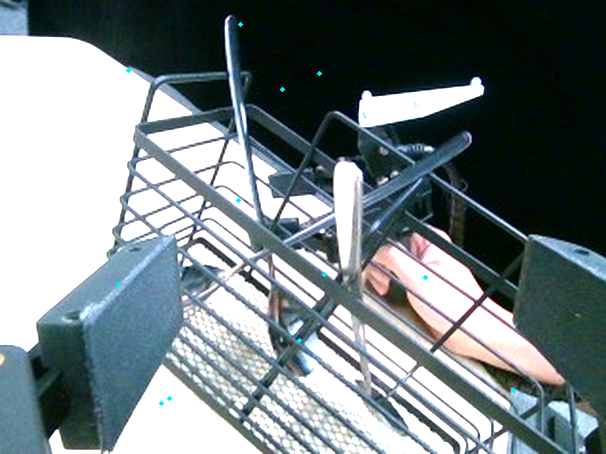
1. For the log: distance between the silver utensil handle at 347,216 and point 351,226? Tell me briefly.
Between the silver utensil handle at 347,216 and point 351,226, the distance is 0.4 cm.
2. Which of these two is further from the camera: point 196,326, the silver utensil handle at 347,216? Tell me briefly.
As for point 196,326 and the silver utensil handle at 347,216, the farther away is point 196,326.
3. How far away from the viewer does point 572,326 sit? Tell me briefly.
The estimated depth of point 572,326 from the camera is 8.0 cm.
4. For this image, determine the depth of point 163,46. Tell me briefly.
In this image, the depth of point 163,46 is roughly 155.4 cm.
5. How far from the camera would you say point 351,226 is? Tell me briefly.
The estimated depth of point 351,226 from the camera is 11.5 cm.
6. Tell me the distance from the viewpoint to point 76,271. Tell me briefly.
Point 76,271 is at a depth of 25.5 cm.
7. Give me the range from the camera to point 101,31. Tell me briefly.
In this image, the depth of point 101,31 is roughly 143.0 cm.
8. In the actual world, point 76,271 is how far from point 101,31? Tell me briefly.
A string stretched from point 76,271 to point 101,31 would measure 148.0 cm.
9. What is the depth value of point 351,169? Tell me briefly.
The distance between the lens and point 351,169 is 10.3 cm.
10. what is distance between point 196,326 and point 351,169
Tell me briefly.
A string stretched from point 196,326 to point 351,169 would measure 19.0 cm.
